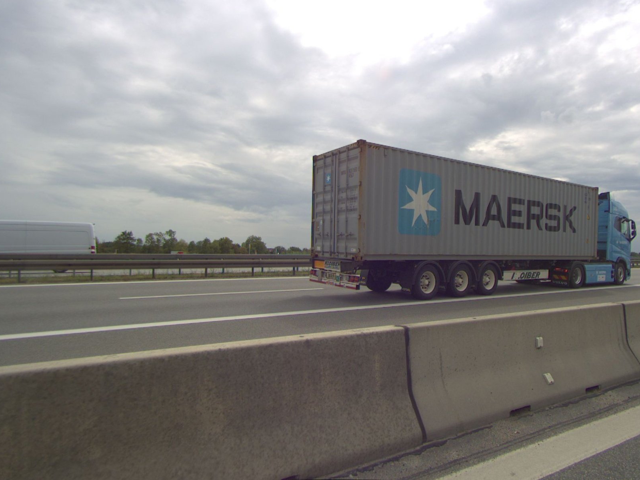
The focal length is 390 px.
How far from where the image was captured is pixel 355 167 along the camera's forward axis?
970cm

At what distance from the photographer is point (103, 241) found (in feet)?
72.3

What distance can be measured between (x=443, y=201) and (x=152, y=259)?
35.2ft

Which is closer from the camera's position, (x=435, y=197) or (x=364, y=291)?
(x=364, y=291)

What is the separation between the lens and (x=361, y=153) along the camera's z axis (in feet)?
32.1

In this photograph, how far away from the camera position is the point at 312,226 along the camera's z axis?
9.05 metres

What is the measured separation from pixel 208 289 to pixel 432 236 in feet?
22.0

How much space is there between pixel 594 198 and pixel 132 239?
76.1 ft

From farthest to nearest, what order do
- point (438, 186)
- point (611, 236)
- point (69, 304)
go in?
point (611, 236), point (438, 186), point (69, 304)

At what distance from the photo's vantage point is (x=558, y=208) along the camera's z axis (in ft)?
47.5

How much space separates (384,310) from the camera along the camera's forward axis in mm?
8638

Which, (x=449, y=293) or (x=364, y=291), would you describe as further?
(x=449, y=293)

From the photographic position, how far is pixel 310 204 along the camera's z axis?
901 cm

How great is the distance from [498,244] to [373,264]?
5269mm

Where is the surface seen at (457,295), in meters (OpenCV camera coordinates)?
(4.03, 1.56, 11.32)

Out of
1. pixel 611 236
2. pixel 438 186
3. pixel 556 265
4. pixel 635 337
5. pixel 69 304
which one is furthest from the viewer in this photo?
pixel 611 236

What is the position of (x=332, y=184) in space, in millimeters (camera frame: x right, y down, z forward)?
(300, -1261, 9349)

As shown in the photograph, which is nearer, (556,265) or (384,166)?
(384,166)

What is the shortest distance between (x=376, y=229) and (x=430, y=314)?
8.76ft

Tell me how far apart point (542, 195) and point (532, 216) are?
0.98 m

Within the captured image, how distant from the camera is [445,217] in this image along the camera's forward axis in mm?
11261

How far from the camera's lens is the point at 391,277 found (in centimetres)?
1048

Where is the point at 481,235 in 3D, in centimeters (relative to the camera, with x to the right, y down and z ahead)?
(511, -15, 1220)
